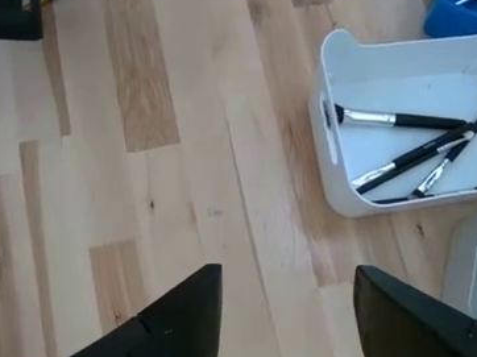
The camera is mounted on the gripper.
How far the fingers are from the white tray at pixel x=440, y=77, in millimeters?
370
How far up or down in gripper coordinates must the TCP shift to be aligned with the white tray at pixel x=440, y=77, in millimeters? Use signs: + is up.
32
